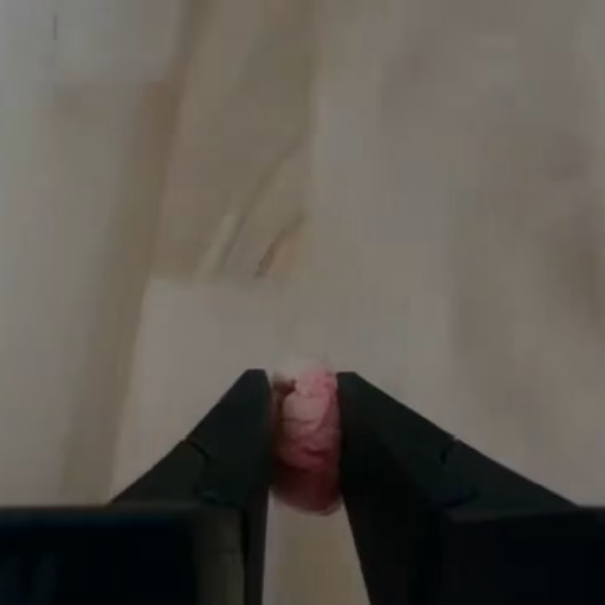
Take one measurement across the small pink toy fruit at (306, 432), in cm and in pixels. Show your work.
Physical size ≈ 2.5 cm
Endpoints: (306, 370), (306, 511)
Size in the image = 511 − 370 = 141 px
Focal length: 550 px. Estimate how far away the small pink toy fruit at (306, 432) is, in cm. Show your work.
Depth = focal length × physical size ÷ size in the image = 550 × 2.5 ÷ 141 = 9.8 cm
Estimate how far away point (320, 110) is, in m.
0.20
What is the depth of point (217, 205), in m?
0.18
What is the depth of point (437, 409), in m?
0.16
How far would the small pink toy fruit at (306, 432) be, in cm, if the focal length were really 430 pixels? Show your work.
Depth = focal length × physical size ÷ size in the image = 430 × 2.5 ÷ 141 = 7.6 cm
